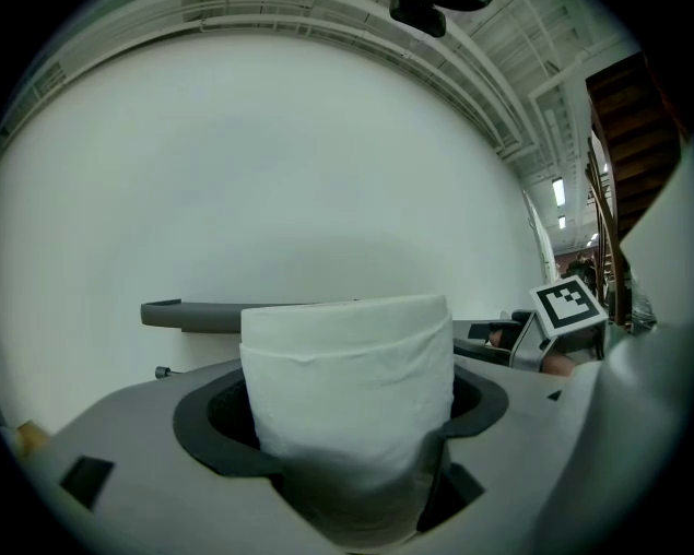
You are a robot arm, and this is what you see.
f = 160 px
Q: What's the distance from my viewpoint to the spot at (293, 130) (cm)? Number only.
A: 26.3
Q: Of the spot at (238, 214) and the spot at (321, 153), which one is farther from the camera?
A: spot at (321, 153)
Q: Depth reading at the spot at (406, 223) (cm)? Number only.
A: 34.0
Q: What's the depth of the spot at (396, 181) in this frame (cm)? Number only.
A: 34.5
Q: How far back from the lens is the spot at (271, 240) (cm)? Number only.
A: 23.7
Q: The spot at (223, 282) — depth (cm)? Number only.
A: 20.7
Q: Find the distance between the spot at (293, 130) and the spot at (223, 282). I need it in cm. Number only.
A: 32.2
